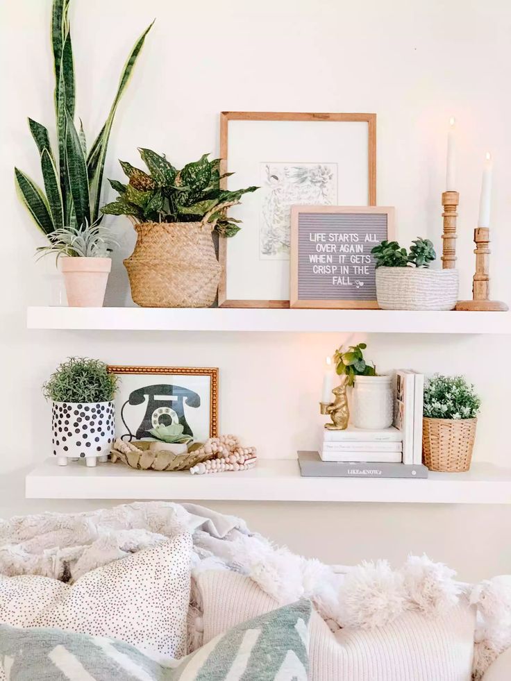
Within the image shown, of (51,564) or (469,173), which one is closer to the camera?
(51,564)

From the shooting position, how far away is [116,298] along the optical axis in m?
1.97

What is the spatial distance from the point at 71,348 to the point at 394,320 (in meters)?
0.89

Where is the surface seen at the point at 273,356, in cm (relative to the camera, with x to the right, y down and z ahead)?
(5, 4, 198)

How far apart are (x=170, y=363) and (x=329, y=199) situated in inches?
24.7

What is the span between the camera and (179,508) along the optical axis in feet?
4.58

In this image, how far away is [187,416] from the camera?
1.95 m

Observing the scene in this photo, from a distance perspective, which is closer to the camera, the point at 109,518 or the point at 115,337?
the point at 109,518

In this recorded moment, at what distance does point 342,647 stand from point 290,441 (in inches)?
39.4

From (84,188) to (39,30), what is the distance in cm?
47

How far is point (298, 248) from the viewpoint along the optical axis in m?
1.87

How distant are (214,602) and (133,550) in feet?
0.67

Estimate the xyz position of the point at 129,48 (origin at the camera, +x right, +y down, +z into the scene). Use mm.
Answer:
(-342, -794, 1926)

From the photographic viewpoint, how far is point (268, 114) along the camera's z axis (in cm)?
192

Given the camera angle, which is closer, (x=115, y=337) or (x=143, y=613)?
(x=143, y=613)

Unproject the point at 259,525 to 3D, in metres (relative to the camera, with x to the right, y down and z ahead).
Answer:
(0.01, 0.52, 1.99)

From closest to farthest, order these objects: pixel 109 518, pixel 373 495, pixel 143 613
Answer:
pixel 143 613, pixel 109 518, pixel 373 495

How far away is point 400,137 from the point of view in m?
1.94

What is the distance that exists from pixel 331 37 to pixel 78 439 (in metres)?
1.27

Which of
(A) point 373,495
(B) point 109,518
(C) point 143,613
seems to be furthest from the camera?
(A) point 373,495

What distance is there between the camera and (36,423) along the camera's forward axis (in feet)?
6.54

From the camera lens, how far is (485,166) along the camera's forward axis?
5.80ft

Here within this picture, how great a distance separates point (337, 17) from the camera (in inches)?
75.8
